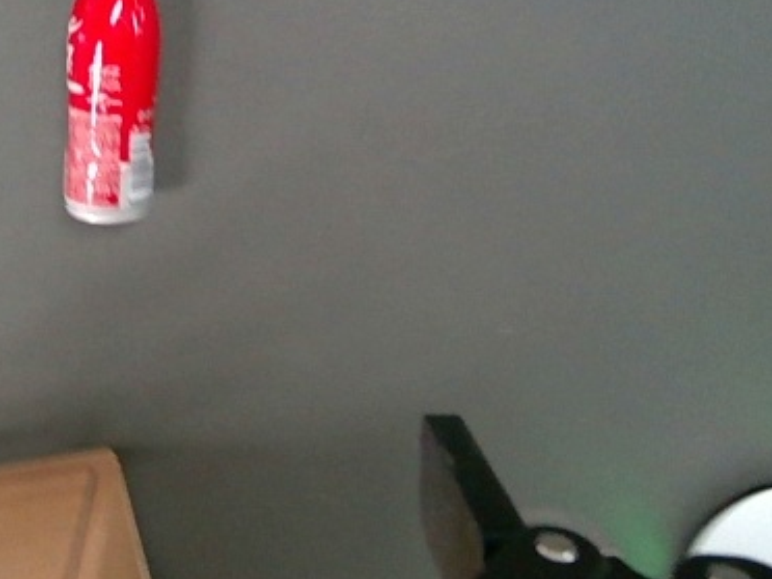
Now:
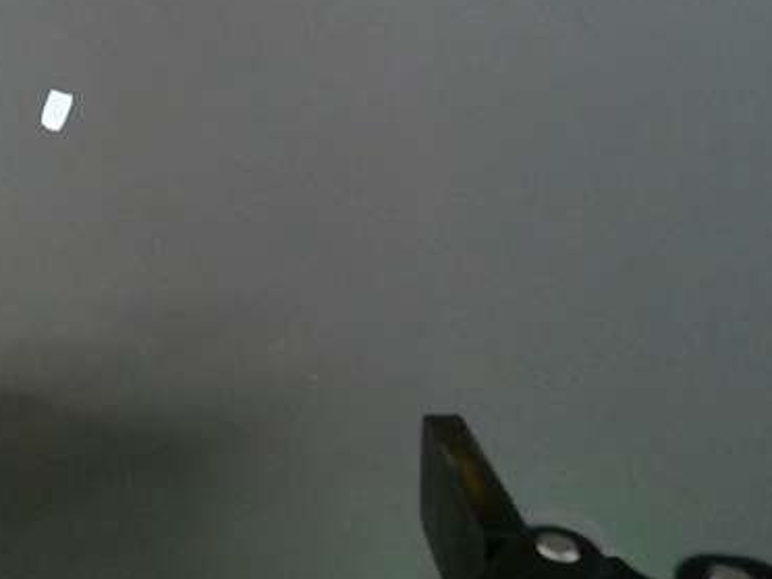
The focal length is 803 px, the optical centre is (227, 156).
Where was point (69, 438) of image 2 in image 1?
[250, 473]
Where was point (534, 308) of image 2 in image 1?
[741, 184]
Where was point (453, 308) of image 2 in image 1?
[648, 210]
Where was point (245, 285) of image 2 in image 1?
[406, 254]
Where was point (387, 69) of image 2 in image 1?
out of view
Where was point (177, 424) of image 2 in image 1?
[366, 423]
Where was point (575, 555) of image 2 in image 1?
on the gripper
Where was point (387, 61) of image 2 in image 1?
out of view
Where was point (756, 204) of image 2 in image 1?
out of view
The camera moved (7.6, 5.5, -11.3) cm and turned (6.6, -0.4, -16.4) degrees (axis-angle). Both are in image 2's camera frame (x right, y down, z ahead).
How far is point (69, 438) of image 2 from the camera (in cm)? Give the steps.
Match in image 1: (250, 473)
Lens distortion: small
Without the rotation = (250, 473) rotated by (-6.6, 0.4, 16.4) degrees = (148, 578)
Shift in y = 578 - 438 = 140 px
Pixels from centre = 578 - 156 = 422 px
Depth = (focal length × move down - pixels from centre × move ahead) / shift = (803 × 5.5 - 422 × (-11.3)) / 140 = (4416.5 - (-4768.6)) / 140 = 9185.1 / 140 = 65.6 cm
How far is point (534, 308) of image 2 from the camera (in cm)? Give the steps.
Match in image 1: (741, 184)
Lens distortion: small
Without the rotation = (741, 184) rotated by (-6.6, 0.4, 16.4) degrees = (717, 426)
Shift in x = 717 - 534 = 183 px
Pixels from centre = 717 - 227 = 490 px
Depth = (focal length × move right - pixels from centre × move ahead) / shift = (803 × 7.6 - 490 × (-11.3)) / 183 = (6102.8 - (-5537)) / 183 = 11639.8 / 183 = 63.6 cm
